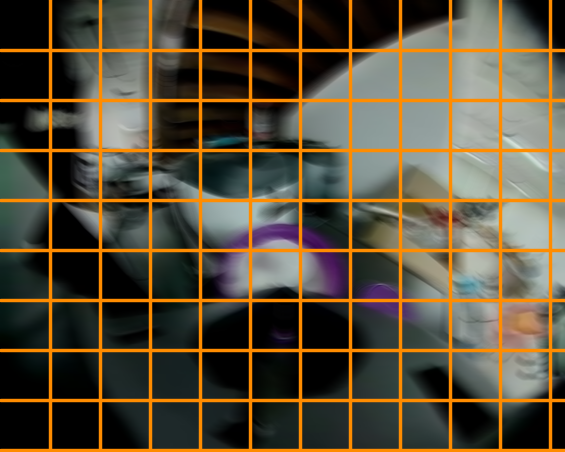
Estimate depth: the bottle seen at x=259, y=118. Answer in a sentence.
I'd say 0.533 meters.

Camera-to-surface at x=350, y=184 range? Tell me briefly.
1.279 meters or so.

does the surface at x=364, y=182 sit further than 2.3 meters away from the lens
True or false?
False.

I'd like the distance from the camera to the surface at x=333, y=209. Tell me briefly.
Close to 1.286 meters.

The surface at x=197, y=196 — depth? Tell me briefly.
Close to 0.437 meters.

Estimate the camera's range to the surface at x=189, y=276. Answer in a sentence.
I'd say 1.200 meters.

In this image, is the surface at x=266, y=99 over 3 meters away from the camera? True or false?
False.

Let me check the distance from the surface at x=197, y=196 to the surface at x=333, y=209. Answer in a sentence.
It's about 1.155 meters.

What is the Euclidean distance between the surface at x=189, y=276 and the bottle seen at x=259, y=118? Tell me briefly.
1.440 meters

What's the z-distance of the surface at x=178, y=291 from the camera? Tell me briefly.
1.071 meters or so.

